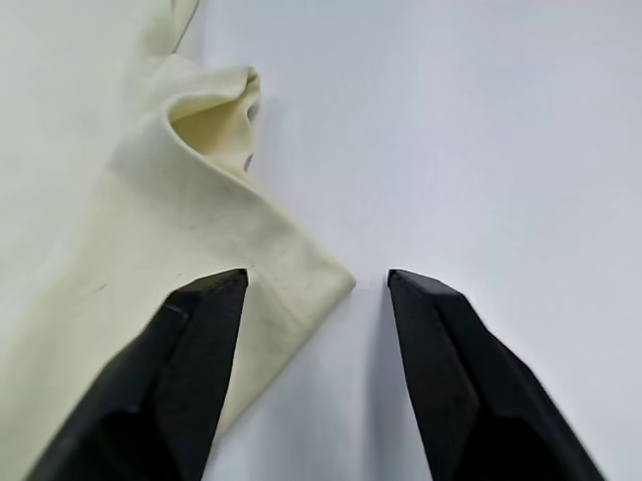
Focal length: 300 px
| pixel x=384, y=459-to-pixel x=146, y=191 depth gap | 1 in |
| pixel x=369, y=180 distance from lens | 5 in |
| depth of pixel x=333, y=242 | 5 in |
